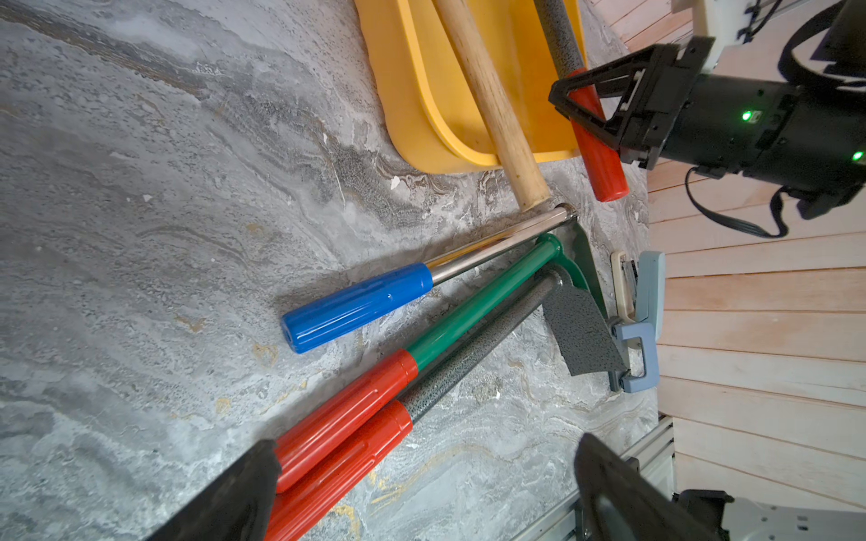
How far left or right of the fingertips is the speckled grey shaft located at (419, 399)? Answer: 0.4 centimetres left
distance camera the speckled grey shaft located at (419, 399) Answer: about 23.0 centimetres
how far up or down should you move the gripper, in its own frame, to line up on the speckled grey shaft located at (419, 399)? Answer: 9.3 centimetres down
